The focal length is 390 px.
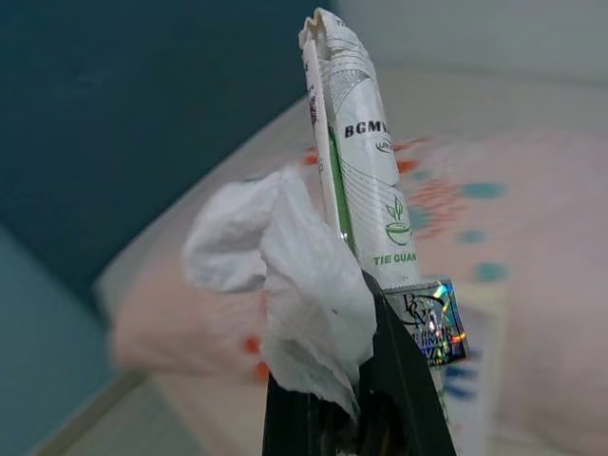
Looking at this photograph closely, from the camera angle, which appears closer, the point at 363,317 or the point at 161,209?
the point at 363,317

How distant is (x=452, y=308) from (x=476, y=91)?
95.8cm

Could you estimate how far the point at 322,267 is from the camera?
68 millimetres

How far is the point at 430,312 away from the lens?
0.342 feet

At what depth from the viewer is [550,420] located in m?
0.38

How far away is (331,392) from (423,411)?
0.051 feet

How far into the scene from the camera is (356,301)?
0.07 metres

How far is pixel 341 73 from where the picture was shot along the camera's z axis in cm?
13.8

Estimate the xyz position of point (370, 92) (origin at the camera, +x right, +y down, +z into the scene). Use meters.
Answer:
(0.023, -0.046, 0.136)

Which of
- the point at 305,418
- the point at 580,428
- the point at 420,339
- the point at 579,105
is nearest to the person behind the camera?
the point at 305,418

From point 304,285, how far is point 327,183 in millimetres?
64

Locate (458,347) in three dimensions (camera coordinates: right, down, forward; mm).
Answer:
(40, 33, 101)

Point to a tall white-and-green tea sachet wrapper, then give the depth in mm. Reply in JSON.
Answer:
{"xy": [367, 189], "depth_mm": 123}

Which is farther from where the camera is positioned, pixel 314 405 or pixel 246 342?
pixel 246 342

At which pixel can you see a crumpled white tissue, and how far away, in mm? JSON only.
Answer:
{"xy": [284, 285], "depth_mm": 68}

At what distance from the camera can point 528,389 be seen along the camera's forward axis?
0.37 metres

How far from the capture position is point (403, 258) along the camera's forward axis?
11.4 cm

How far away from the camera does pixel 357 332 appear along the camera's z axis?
68 millimetres

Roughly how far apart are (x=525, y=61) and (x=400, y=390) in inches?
41.28
